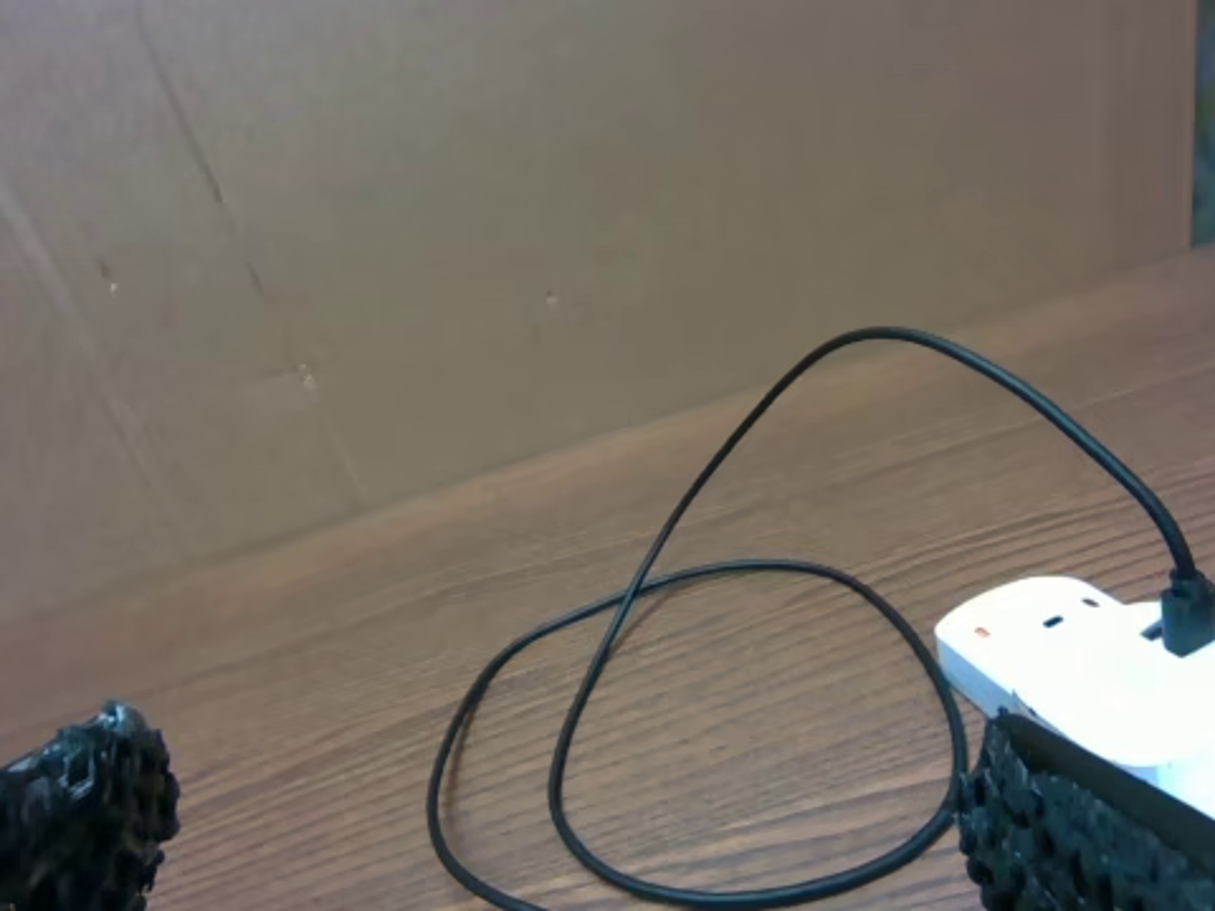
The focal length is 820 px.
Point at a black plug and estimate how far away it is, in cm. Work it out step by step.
Position in the image: (1190, 593)
Endpoints: (1189, 573), (1189, 651)
Span in the image = 651 − 573 = 78 px
True span ≈ 2.3 cm
Depth = focal length × true span / span in the image = 820 × 2.3 / 78 = 24.2 cm
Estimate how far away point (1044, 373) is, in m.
0.503
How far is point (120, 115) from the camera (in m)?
0.534
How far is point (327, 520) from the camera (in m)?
0.653
